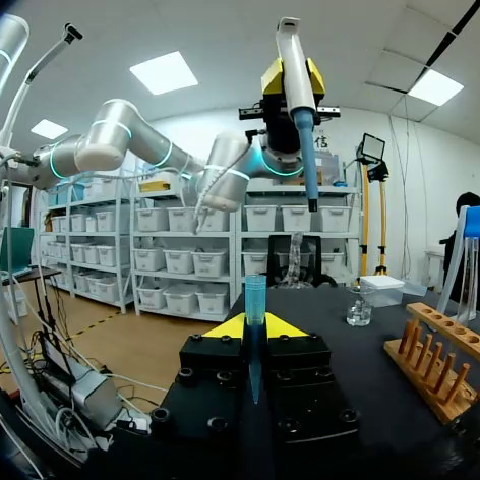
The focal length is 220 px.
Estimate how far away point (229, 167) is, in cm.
39.0
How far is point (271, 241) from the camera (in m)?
1.704
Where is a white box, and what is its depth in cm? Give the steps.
Location: (210, 263)
Endpoints: (193, 263), (225, 263)
Apparent size = 225 − 193 = 32 px
Real size ≈ 29.6 cm
Distance from the camera = focal length × real size / apparent size = 220 × 29.6 / 32 = 203.5 cm
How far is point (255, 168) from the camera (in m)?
0.430
